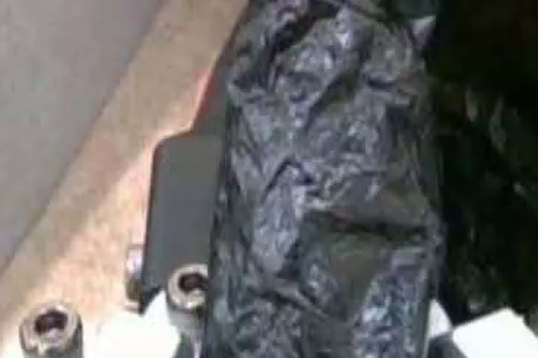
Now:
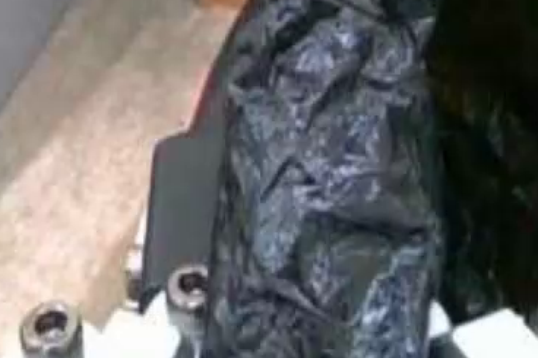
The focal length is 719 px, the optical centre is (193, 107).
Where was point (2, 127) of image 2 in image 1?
[112, 115]
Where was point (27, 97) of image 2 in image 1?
[134, 83]
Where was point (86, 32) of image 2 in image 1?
[190, 14]
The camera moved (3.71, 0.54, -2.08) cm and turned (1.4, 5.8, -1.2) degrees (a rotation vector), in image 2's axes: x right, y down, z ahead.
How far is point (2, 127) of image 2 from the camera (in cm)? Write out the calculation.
Same point in image 1: (112, 115)
Lens distortion: small
Without the rotation = (112, 115) rotated by (-1.4, -5.8, 1.2) degrees = (37, 130)
Shift in x = 37 - 2 = 35 px
Pixels from centre = 37 - 193 = -156 px
Depth = (focal length * move right - pixels from centre * move ahead) / shift = (719 * 3.71 - (-156) * (-2.08)) / 35 = (2667.49 - 324.48) / 35 = 2343.01 / 35 = 66.9 cm
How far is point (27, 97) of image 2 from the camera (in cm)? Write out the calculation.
Same point in image 1: (134, 83)
Lens distortion: small, but non-square pixels can throw off triangulation
Depth ≈ 69.7 cm
